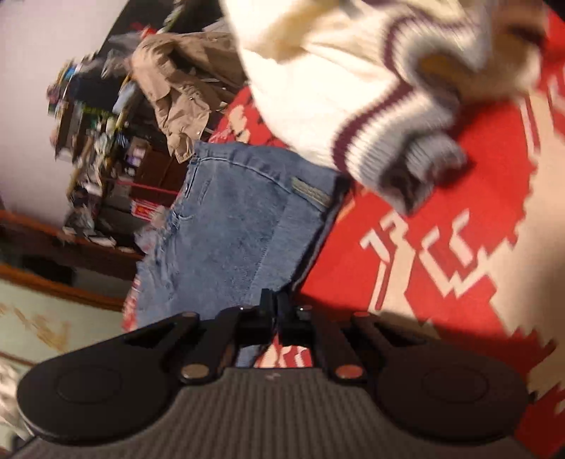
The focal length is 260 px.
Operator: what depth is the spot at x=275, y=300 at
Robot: about 11.7 centimeters
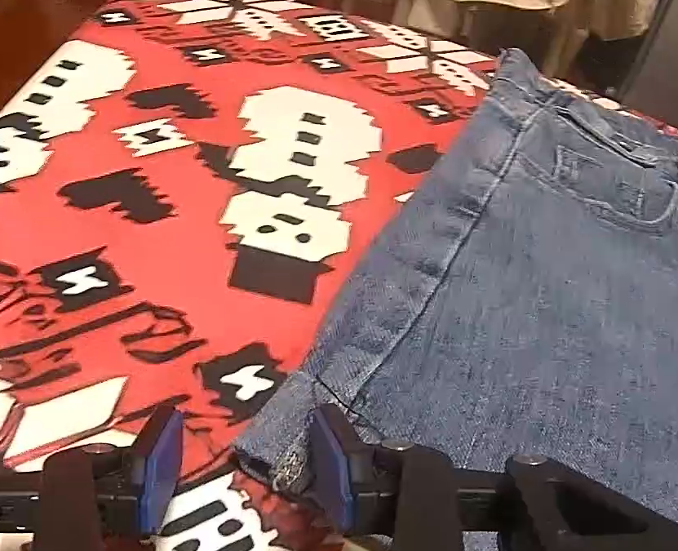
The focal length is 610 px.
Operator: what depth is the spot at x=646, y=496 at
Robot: about 19.2 centimeters
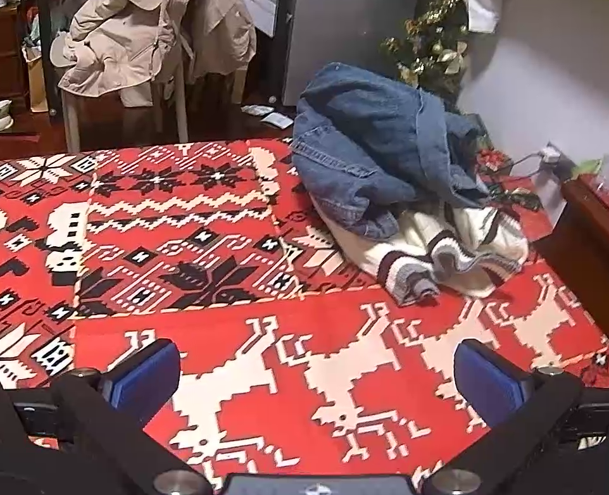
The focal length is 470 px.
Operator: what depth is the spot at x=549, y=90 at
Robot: about 122.9 centimeters
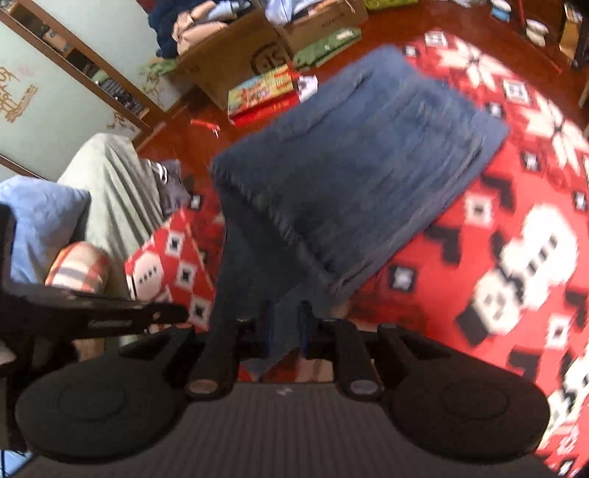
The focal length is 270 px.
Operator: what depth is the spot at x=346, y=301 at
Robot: about 22.2 centimeters
